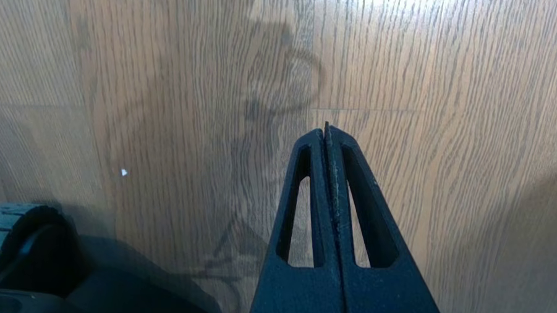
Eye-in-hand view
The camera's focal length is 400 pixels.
depth to the surface at (227, 37) (metres): 0.41
depth reading for the surface at (60, 189) (metres): 0.50
the surface at (251, 81) camera depth (metres): 0.43
distance from camera to the surface at (471, 5) (metres): 0.39
closer to camera (the surface at (125, 264) vs the surface at (51, 276)): surface at (51, 276)
